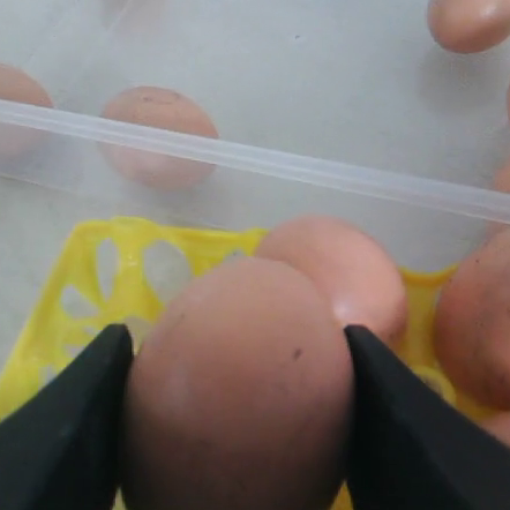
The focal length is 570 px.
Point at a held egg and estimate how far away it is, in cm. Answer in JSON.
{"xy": [339, 270], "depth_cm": 14.7}
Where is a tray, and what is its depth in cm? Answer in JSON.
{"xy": [81, 308], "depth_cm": 19.3}
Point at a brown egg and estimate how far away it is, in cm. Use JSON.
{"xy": [239, 389], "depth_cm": 8.7}
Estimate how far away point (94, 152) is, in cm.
23.0
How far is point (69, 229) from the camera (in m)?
0.258
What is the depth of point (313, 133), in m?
0.276
